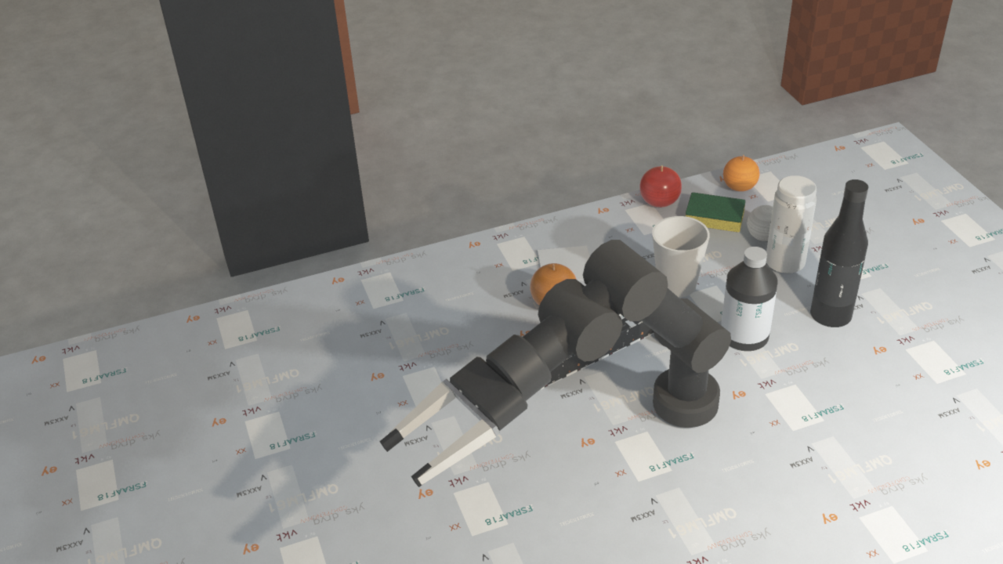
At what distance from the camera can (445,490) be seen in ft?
4.82

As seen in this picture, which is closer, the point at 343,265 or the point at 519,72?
the point at 343,265

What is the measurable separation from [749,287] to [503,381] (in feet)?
1.49

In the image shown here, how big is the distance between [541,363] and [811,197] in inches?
23.60

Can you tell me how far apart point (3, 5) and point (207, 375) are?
3.13 meters

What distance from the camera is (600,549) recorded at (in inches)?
54.82

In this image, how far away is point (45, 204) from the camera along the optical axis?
326.8 cm

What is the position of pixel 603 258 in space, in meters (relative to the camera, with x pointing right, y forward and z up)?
(0.117, 1.316, 0.026)

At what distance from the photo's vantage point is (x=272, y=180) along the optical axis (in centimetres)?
285.1

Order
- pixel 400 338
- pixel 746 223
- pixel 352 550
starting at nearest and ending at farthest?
pixel 352 550, pixel 400 338, pixel 746 223

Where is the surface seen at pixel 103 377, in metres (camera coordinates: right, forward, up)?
(-0.569, 1.647, -0.137)

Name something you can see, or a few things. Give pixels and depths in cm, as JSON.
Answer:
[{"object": "cup", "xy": [678, 261], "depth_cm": 167.1}, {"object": "ball", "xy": [760, 222], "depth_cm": 178.5}]

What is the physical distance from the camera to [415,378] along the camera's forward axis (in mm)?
1622

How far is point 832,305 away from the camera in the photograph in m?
1.64

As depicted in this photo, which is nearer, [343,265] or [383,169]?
[343,265]

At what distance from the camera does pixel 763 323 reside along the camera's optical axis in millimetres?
1607

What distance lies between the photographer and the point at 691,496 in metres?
1.45

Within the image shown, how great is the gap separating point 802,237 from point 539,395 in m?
0.47
